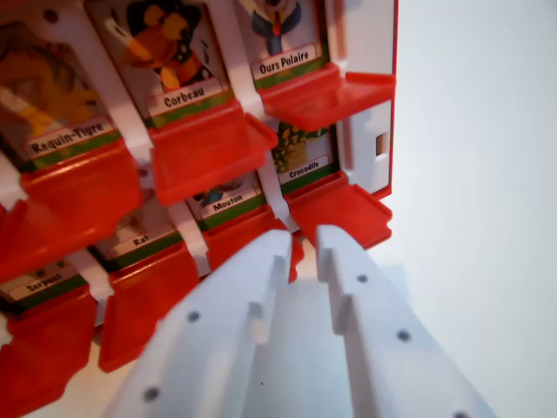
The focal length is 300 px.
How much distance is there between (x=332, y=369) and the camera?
121mm

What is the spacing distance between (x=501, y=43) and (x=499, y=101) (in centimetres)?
3.4

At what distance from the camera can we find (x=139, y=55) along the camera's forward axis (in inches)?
2.93

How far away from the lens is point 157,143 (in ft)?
0.258

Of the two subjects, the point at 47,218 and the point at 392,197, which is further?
the point at 392,197

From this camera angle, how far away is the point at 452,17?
157mm

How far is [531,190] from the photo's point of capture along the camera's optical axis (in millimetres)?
146

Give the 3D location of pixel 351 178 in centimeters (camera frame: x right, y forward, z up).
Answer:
(2.6, 11.5, 0.8)

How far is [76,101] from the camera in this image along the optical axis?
74 millimetres

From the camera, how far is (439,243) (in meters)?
0.136

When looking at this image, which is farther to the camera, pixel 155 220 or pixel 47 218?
pixel 155 220

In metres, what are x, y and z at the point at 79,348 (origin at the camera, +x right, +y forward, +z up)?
(-0.053, 0.080, -0.039)

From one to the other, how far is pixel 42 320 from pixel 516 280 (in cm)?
18.5

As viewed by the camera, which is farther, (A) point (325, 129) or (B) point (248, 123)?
(A) point (325, 129)

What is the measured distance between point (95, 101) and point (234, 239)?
5.6 cm

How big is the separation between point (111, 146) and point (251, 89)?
4.0 cm

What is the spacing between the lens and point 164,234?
0.338 feet
